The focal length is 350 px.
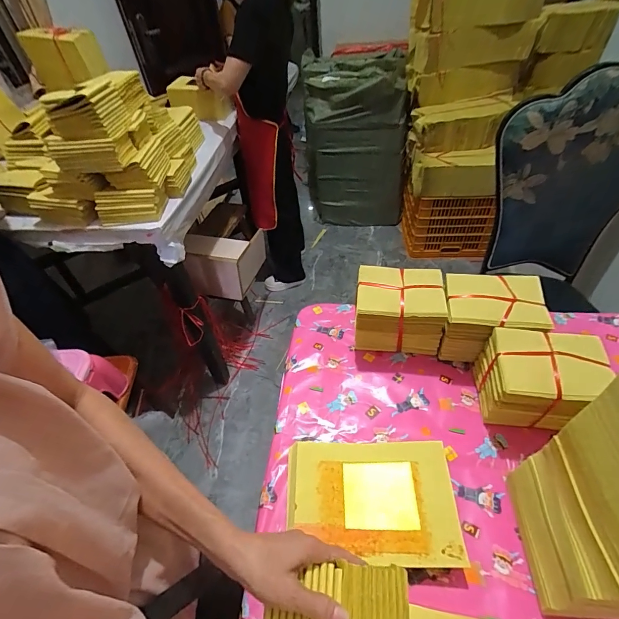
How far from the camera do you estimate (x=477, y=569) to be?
0.47m

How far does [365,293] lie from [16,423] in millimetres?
548

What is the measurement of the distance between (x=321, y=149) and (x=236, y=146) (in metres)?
0.56

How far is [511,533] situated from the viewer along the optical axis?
498 millimetres

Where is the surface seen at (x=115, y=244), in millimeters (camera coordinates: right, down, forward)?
(-553, -186, 1006)

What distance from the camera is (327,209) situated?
7.216 ft

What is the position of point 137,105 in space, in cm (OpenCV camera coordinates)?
(-51.0, -60.3, 104.5)

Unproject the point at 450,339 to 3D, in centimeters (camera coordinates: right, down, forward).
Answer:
(25.5, 5.3, 63.7)

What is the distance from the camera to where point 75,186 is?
937mm

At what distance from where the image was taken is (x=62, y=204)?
0.98 m

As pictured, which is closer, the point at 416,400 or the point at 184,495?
the point at 184,495

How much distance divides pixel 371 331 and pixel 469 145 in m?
1.29

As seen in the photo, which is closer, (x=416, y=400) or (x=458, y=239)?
(x=416, y=400)

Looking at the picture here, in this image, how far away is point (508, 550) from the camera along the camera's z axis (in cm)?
48.5

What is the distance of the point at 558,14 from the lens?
135.5cm

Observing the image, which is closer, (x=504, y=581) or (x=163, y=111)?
(x=504, y=581)

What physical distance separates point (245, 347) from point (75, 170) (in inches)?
38.70

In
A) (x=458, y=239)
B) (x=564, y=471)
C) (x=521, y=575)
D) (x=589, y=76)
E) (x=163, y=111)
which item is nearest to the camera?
(x=564, y=471)

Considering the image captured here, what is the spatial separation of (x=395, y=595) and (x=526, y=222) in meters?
1.18

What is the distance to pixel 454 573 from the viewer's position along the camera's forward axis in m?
0.47

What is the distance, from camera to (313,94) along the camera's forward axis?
1.91m

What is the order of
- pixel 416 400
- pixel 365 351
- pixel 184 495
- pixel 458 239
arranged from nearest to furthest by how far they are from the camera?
1. pixel 184 495
2. pixel 416 400
3. pixel 365 351
4. pixel 458 239

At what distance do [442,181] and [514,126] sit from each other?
24.46 inches
